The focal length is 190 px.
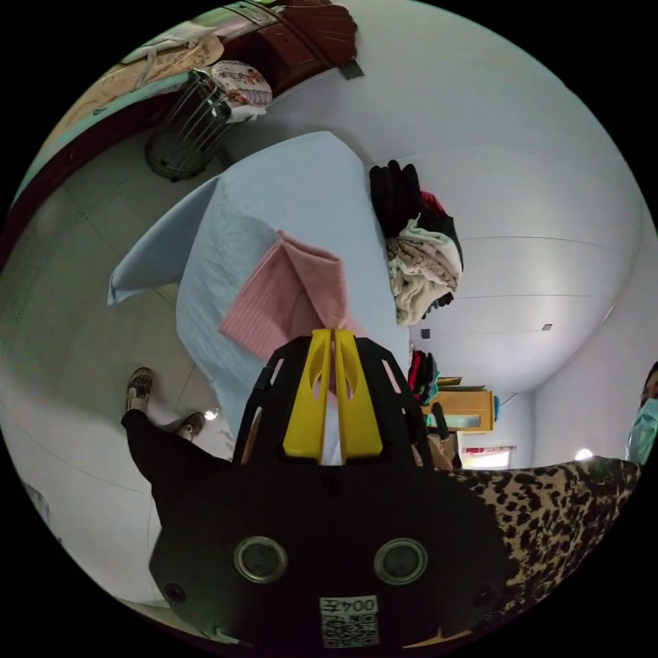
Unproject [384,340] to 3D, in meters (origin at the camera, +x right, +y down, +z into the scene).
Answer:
(0.199, 0.023, 0.700)

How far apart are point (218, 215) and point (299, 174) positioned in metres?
0.192

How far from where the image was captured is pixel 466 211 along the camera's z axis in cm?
85.4

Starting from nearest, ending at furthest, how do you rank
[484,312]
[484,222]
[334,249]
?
[334,249] < [484,222] < [484,312]

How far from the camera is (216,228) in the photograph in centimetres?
17.0

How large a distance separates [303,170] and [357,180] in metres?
0.366

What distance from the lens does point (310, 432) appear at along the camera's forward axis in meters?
0.067

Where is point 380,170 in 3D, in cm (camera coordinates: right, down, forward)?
(22.5, -74.4, 67.1)

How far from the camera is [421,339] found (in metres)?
2.232

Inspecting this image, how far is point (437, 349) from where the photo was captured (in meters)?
2.300

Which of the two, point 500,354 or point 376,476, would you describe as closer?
point 376,476

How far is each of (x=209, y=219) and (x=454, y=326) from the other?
2.235m

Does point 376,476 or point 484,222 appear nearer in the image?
point 376,476

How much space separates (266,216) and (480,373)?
3.367 m

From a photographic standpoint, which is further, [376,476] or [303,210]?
[303,210]

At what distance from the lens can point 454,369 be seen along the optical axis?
258.4 cm

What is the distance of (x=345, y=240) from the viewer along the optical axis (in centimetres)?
42.6

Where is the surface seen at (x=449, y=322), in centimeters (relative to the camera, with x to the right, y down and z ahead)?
(125.9, -13.0, 182.5)

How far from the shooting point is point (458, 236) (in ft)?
3.389

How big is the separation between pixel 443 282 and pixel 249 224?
85.9 cm

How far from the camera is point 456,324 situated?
1805 millimetres

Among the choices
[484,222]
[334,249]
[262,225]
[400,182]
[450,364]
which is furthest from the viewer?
[450,364]

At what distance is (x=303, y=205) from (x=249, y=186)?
0.370 ft
